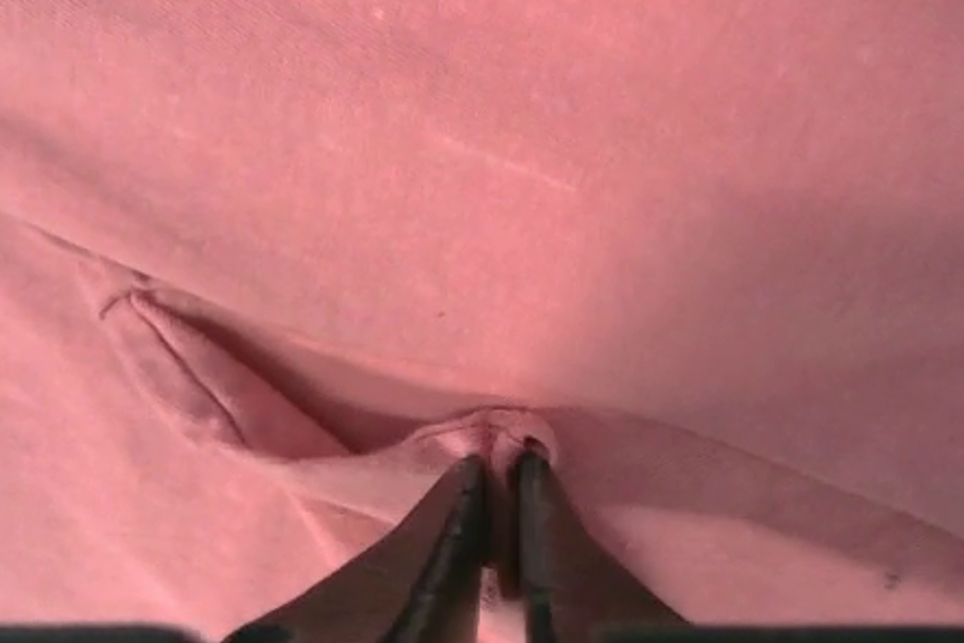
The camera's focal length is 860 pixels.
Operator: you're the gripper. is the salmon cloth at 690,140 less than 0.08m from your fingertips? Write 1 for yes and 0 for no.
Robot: 1
